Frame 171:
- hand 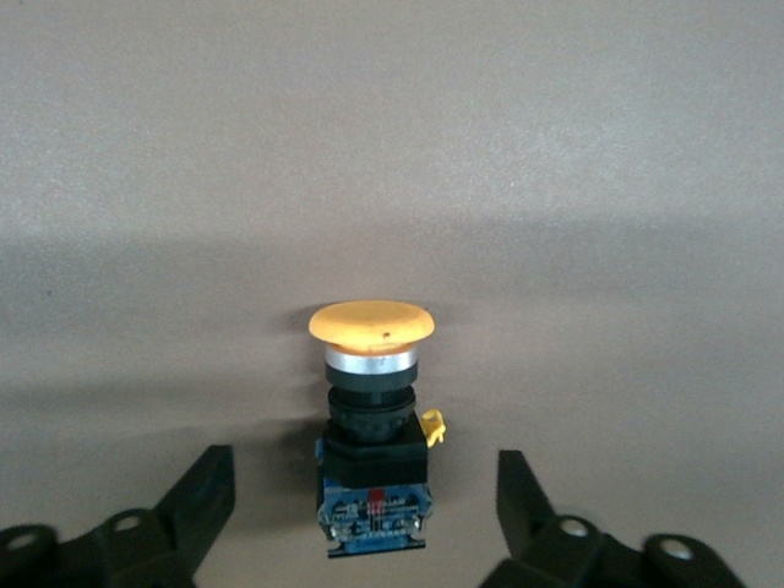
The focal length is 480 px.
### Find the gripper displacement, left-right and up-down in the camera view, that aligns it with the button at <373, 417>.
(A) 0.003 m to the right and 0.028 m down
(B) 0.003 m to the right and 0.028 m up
B

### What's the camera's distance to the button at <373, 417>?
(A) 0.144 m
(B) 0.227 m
A

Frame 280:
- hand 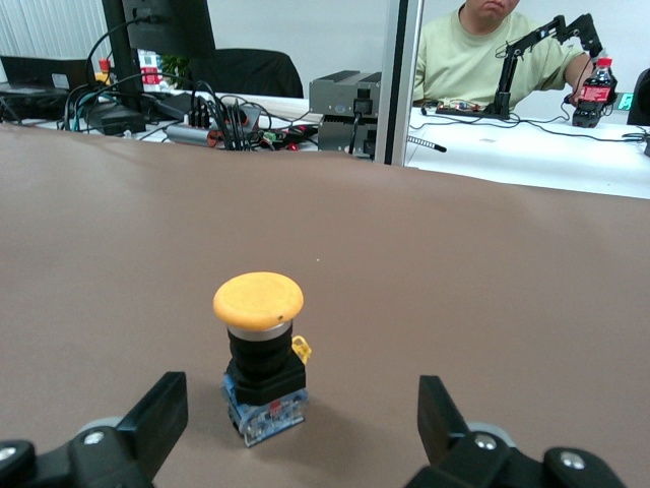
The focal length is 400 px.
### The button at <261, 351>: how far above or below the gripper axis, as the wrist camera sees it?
0.018 m up

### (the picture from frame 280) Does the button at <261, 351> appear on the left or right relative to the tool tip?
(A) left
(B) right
A

